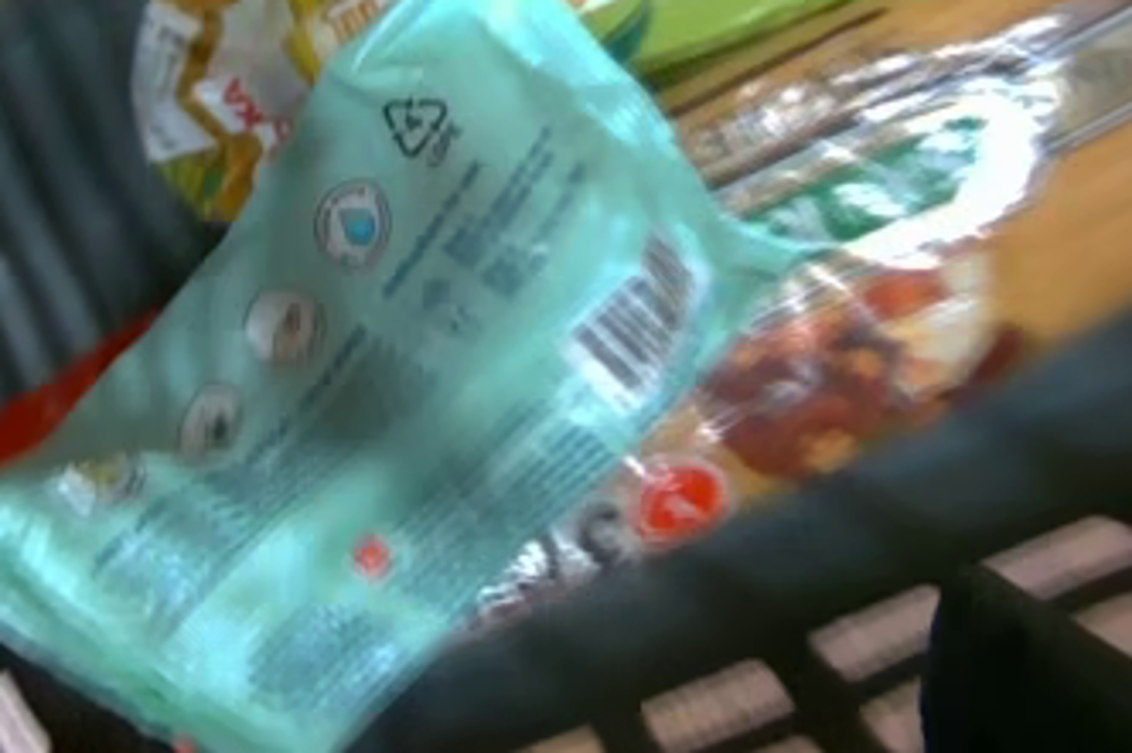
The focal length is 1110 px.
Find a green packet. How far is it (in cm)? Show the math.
Position in the image: (479, 284)
Opposite edges: (81, 685), (642, 89)
Apparent span = sqrt((642 - 81)^2 + (685 - 89)^2) = 818 px
Actual span ≈ 13.0 cm
Distance = focal length * actual span / apparent span = 1110 * 13.0 / 818 = 17.6 cm
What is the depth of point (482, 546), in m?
0.177
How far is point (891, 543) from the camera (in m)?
0.228
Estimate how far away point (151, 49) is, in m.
0.185
